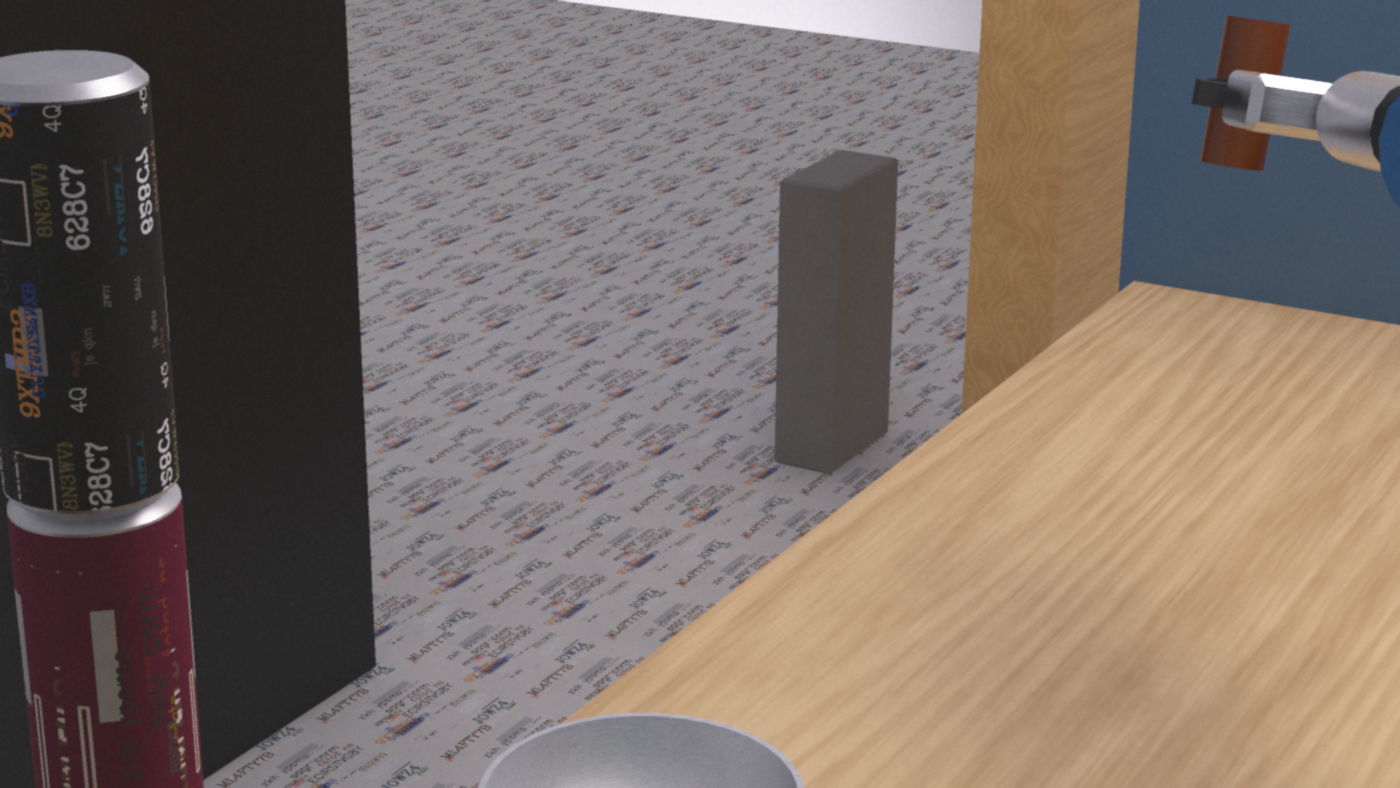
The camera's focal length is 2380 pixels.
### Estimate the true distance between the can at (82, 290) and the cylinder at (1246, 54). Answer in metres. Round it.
0.7

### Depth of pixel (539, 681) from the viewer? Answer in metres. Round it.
2.7

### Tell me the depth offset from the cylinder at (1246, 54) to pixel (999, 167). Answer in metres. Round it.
1.2

